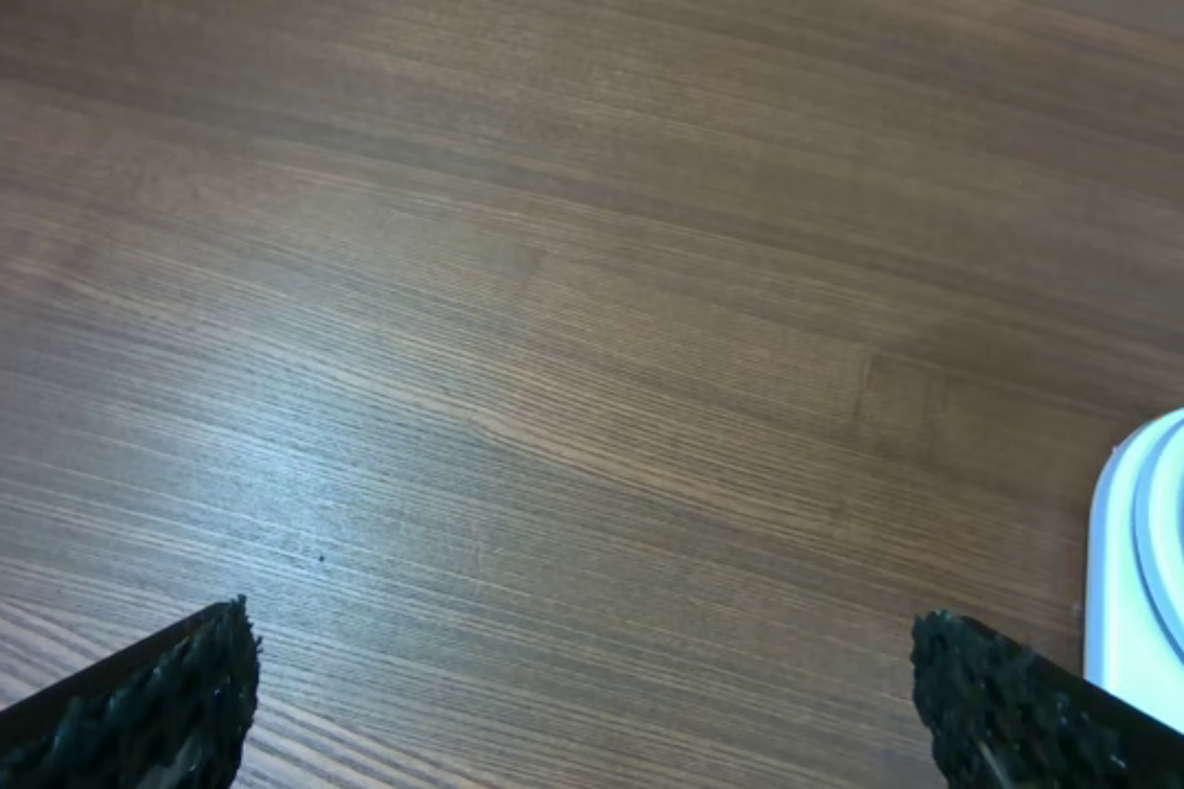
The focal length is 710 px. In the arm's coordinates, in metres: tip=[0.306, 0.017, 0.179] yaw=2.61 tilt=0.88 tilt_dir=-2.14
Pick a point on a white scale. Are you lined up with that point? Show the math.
White scale: at (1163, 658)
Spot straight below the gripper: (572, 690)
Error right in the picture ≈ 0.221 m
Error up in the picture ≈ 0.011 m
Picture right, in the arm's axes = (cos(yaw), sin(yaw)) = (cos(2.61), sin(2.61)) = (-0.862, 0.507)
Picture up, in the arm's axes = (-sin(yaw), cos(yaw)) = (-0.507, -0.862)
Move = error right × picture right + error up × picture up = 0.221 × (-0.862, 0.507) + 0.011 × (-0.507, -0.862) = (-0.196, 0.103) m
Goal = tip + move = (0.306, 0.017) + (-0.196, 0.103) = (0.110, 0.120) m
Distance to move = √((-0.196)² + 0.103²) = 0.221 m
Lined up (within 0.02 m)? 0.221 ≥ 0.02, so no
